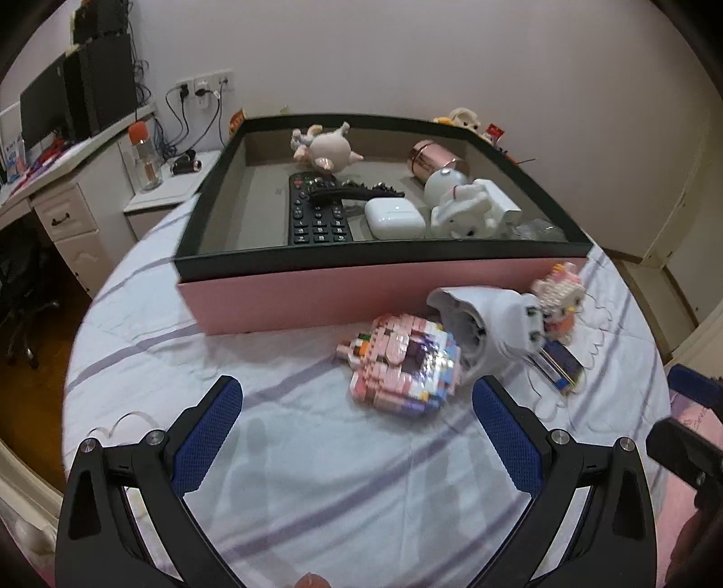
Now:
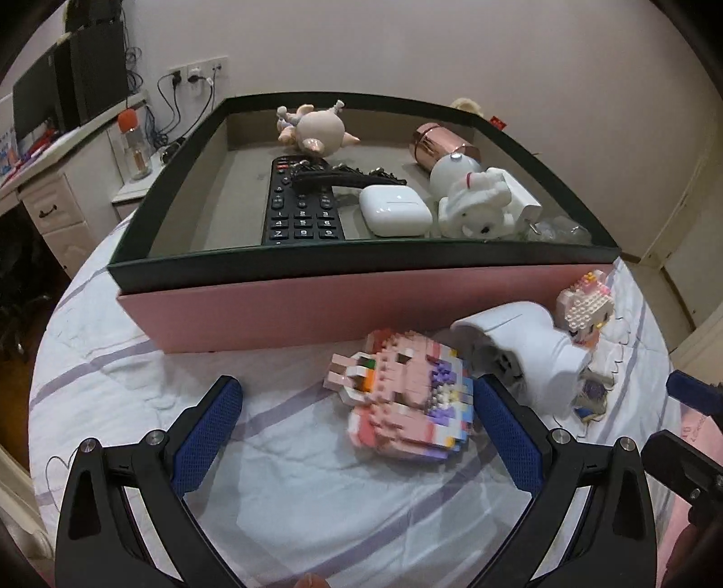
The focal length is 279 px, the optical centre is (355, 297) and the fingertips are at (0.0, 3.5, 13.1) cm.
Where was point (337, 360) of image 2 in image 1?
[345, 336]
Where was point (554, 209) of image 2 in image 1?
[534, 212]
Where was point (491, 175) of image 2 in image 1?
[474, 187]
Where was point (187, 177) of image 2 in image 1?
[221, 189]
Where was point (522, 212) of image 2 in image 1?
[503, 217]
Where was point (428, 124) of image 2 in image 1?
[423, 141]
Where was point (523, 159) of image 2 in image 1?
[508, 169]
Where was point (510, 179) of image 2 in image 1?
[493, 188]
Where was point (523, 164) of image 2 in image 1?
[508, 173]
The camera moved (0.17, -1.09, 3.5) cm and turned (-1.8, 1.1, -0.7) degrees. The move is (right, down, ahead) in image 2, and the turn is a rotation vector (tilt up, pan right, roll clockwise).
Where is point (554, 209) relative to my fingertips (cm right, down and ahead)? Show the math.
Same point in image 1: (534, 212)
Lens distortion: too large to triangulate
Depth ≈ 17.9 cm
Right of the camera ≈ 16.5 cm
Down from the camera ≈ -7.3 cm
Offset = (right, down, depth) − fingertips = (16.5, -7.3, 17.9) − (0.0, 3.5, 13.1) = (16.5, -10.8, 4.8) cm
Between the fingers? no
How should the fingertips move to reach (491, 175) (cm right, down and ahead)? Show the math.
Same point in image 1: (474, 187)
Lens distortion: too large to triangulate
Depth ≈ 14.6 cm
Right of the camera ≈ 8.5 cm
Down from the camera ≈ -7.5 cm
Offset = (right, down, depth) − fingertips = (8.5, -7.5, 14.6) − (0.0, 3.5, 13.1) = (8.5, -11.0, 1.5) cm
Between the fingers? no
